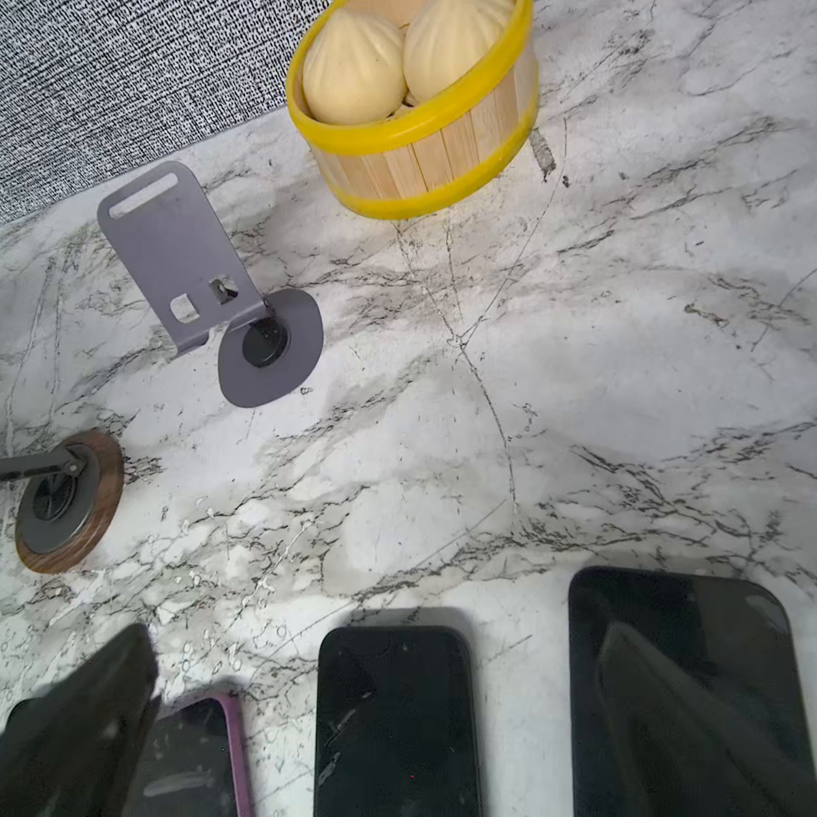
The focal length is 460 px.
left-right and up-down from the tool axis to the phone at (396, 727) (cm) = right: 0.5; down: 11.7
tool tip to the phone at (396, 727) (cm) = 12.8
